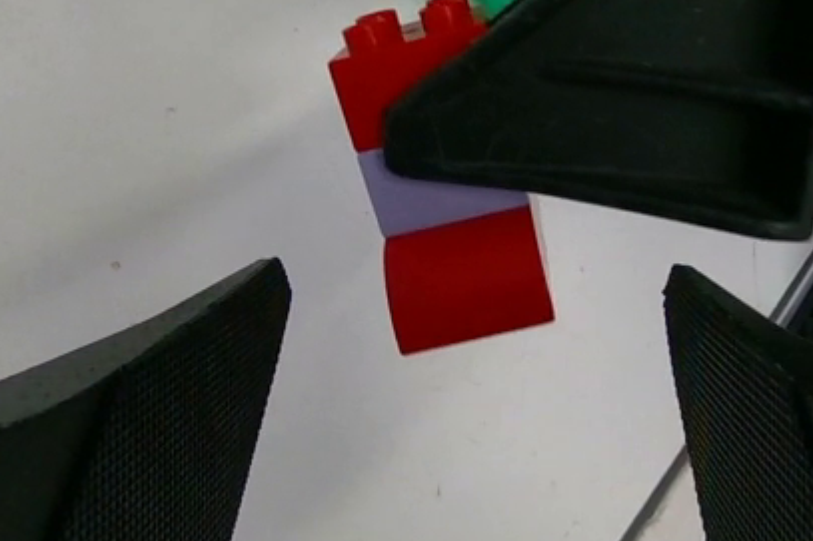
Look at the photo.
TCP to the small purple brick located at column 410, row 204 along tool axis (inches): 0.6
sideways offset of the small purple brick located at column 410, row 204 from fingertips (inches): 0.5 left
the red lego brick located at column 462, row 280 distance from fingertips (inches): 0.2
